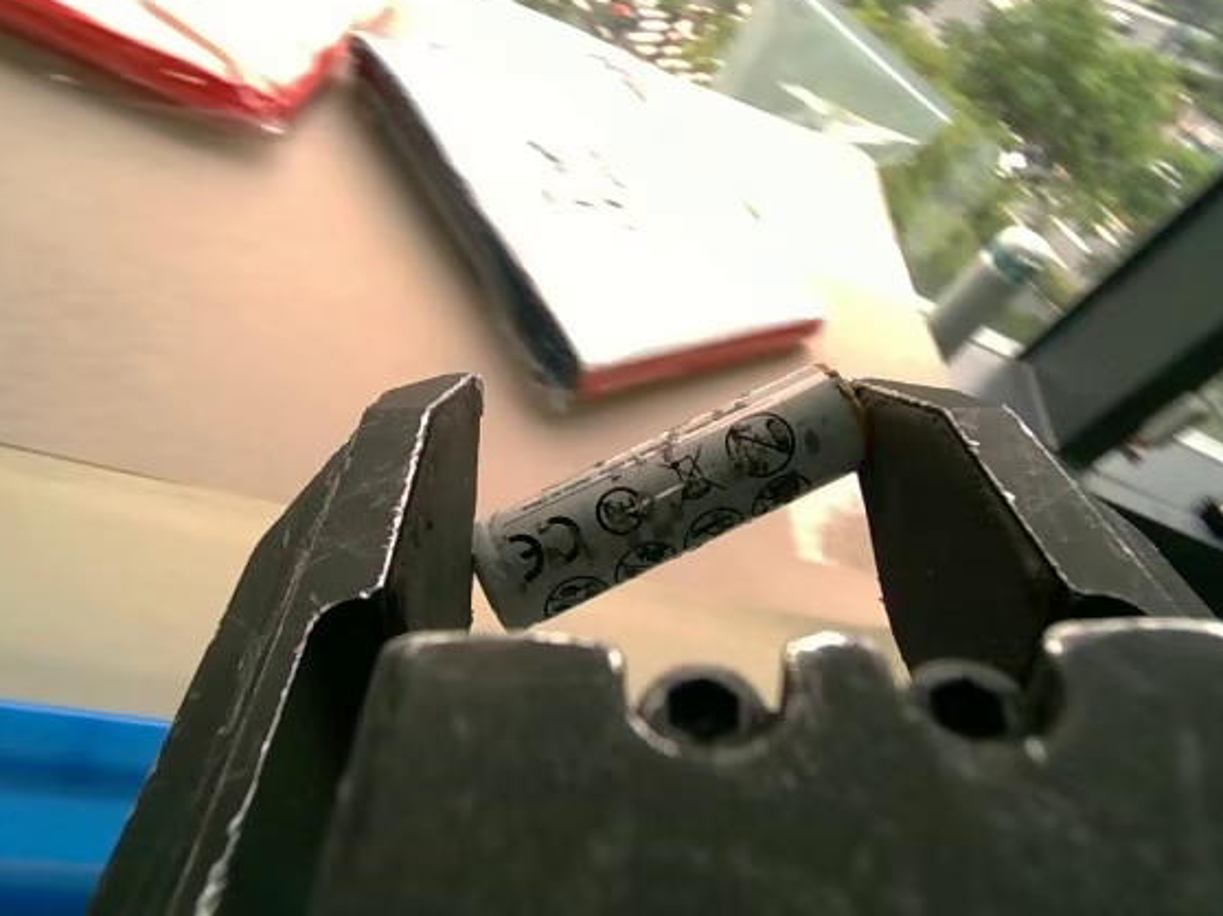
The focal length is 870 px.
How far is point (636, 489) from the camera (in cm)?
10.2
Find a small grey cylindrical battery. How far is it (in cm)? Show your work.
Position in the image: (671, 494)
Edges: (644, 442), (695, 547)
Apparent span = √((695 − 644)² + (547 − 442)²) = 117 px
Physical span ≈ 1.4 cm
Distance = focal length × physical span ÷ apparent span = 870 × 1.4 ÷ 117 = 10.4 cm
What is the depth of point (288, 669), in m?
0.060
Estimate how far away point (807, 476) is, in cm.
10.3
